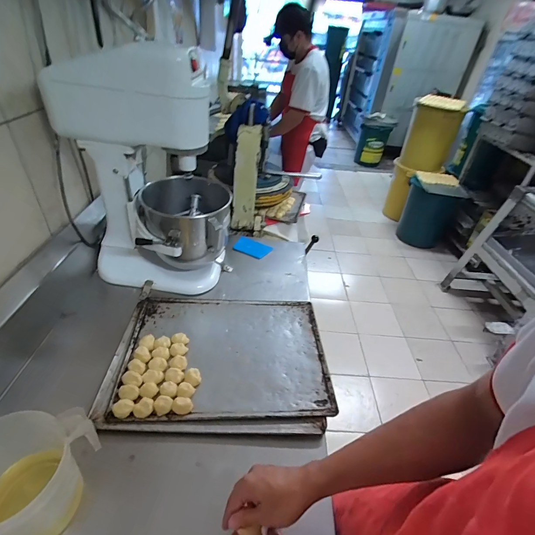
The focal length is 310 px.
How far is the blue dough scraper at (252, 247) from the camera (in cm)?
110.0
